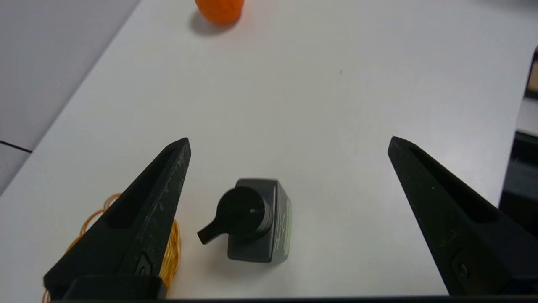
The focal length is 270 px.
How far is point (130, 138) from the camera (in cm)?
37.9
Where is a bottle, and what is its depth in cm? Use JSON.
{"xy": [253, 218], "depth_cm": 16.2}
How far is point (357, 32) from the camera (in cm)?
36.3
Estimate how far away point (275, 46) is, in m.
0.384
